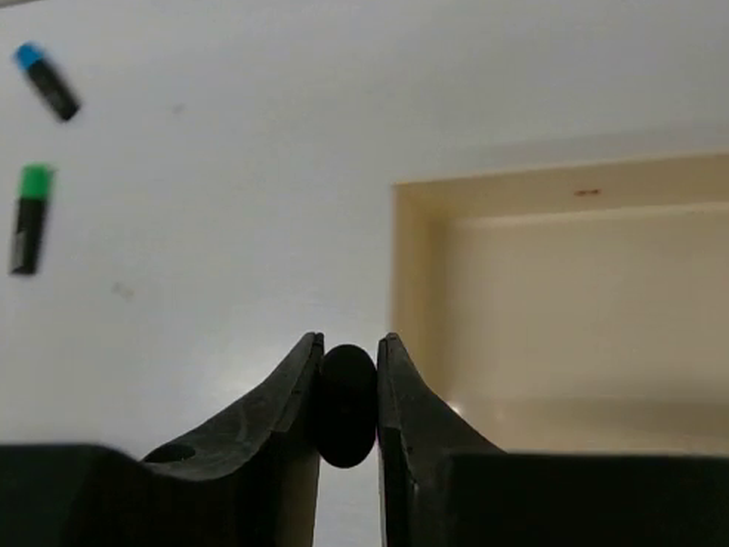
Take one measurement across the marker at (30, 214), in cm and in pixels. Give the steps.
True size ≈ 10.9 cm
Edges: (22, 274), (38, 164)
Apparent size = sqrt((38 - 22)^2 + (274 - 164)^2) = 111 px
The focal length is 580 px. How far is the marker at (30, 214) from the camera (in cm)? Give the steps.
Depth = focal length * true size / apparent size = 580 * 10.9 / 111 = 57.0 cm
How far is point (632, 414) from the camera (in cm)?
34.0
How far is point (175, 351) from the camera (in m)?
0.464
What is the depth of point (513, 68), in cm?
41.5
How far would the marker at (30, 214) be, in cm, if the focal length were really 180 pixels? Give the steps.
Depth = focal length * true size / apparent size = 180 * 10.9 / 111 = 17.7 cm
